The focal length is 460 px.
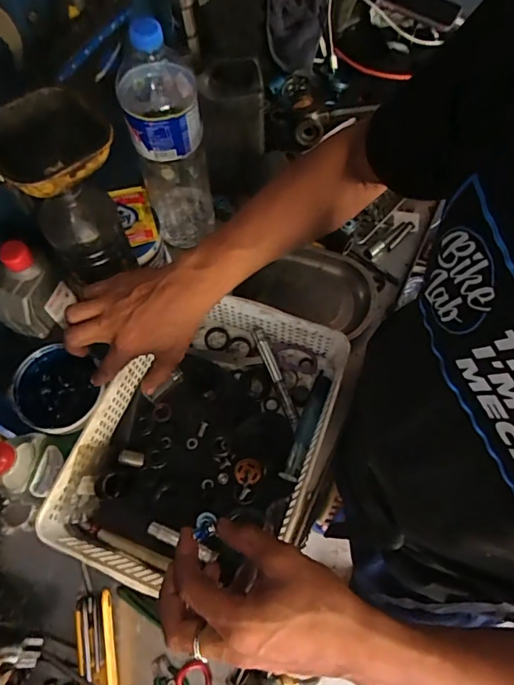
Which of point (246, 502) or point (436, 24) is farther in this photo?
point (436, 24)

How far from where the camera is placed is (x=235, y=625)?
289 millimetres

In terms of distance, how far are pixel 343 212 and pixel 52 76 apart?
0.318 metres

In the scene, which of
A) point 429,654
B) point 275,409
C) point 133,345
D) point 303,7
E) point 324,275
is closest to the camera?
point 429,654

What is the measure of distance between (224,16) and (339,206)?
16.38 inches

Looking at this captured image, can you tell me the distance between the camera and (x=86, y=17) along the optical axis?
0.442 metres

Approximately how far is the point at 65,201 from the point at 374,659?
43.1cm

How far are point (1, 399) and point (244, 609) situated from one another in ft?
1.458

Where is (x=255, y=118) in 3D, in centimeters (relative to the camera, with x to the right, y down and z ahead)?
(-0.2, -31.5, 64.1)

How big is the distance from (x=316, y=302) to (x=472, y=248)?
1.303 ft

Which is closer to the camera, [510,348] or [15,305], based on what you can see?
[510,348]

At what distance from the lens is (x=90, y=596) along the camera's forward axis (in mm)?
485

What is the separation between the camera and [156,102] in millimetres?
549

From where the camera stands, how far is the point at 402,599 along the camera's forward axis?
1.851 ft

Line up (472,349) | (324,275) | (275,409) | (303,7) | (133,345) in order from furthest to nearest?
(303,7)
(324,275)
(275,409)
(133,345)
(472,349)

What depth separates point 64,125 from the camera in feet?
1.310

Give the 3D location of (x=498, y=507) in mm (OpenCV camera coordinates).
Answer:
(161, 110, 305)

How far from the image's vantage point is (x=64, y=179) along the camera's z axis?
1.172 ft

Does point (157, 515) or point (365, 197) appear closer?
point (365, 197)

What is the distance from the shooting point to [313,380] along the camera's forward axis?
0.595m

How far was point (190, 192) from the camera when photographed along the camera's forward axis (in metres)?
0.714

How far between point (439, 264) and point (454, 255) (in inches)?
0.61

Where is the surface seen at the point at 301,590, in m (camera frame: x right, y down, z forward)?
(0.030, 0.165, 0.304)
